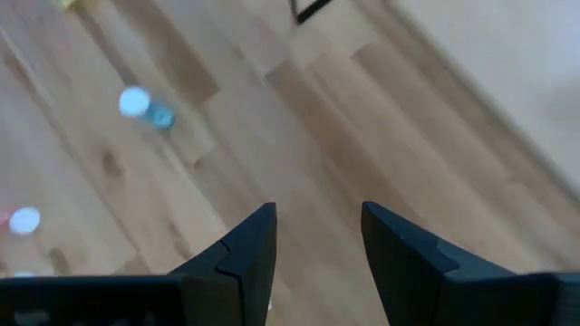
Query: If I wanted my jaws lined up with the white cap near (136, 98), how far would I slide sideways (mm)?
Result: 162 left
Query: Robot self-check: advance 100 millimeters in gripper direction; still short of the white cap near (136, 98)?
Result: yep
